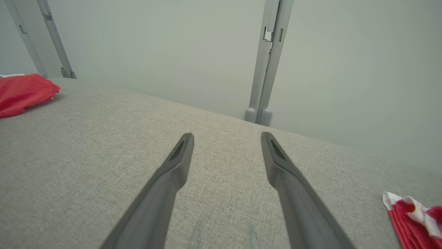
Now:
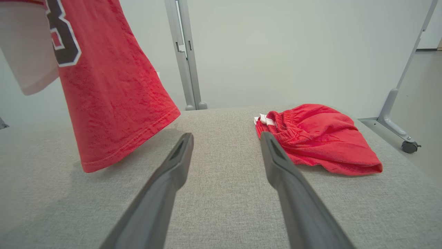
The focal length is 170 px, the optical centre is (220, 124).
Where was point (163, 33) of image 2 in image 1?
[252, 12]
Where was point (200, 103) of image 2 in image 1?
[265, 109]
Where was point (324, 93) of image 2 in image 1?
out of view
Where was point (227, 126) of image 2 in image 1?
[331, 192]
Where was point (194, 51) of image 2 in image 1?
[283, 44]
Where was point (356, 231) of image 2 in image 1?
out of view
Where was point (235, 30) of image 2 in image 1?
[354, 29]
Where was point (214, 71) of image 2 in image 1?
[299, 77]
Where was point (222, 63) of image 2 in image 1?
[316, 69]
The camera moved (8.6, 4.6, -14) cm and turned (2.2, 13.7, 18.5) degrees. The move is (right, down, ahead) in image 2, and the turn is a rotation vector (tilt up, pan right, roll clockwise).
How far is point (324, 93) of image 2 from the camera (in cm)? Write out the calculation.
In image 1: out of view, so can't triangulate
Estimated depth ≈ 76.7 cm
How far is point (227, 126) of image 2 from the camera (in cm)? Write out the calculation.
In image 1: (331, 192)
Lens distortion: small
With the camera's turn undone = (331, 192) rotated by (-2.2, -13.7, -18.5) degrees = (296, 162)
Disparity in x = 296 - 227 = 69 px
Pixels from centre = 296 - 220 = 76 px
Depth = (focal length * move right - pixels from centre * move ahead) / disparity = (170 * 8.6 - 76 * (-14)) / 69 = (1462 - (-1064)) / 69 = 2526 / 69 = 36.6 cm
